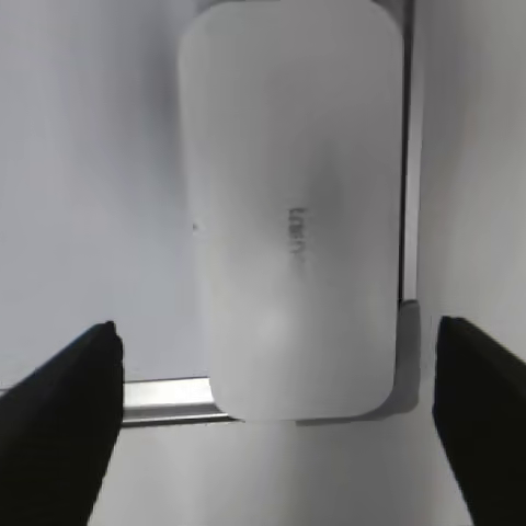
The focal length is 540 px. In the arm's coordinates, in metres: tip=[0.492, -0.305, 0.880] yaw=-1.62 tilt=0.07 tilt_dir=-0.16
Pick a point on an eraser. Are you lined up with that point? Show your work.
Eraser: pixel (292, 209)
Where the gripper would land: (273, 270)
Gap right in the picture ≈ 0.005 m
Gap up in the picture ≈ 0.019 m
Picture right, in the arm's axes = (cos(yaw), sin(yaw)) = (cos(-1.62), sin(-1.62)) = (-0.049, -0.999)
Picture up, in the arm's axes = (-sin(yaw), cos(yaw)) = (0.999, -0.049)
Move = gap right × picture right + gap up × picture up = 0.005 × (-0.049, -0.999) + 0.019 × (0.999, -0.049) = (0.019, -0.006) m
Target = tip + move = (0.492, -0.305) + (0.019, -0.006) = (0.511, -0.311) m
Length of the move = √(0.019² + (-0.006)²) = 0.01992 m
Lined up (within 0.02 m)? 0.01992 < 0.02, so yes
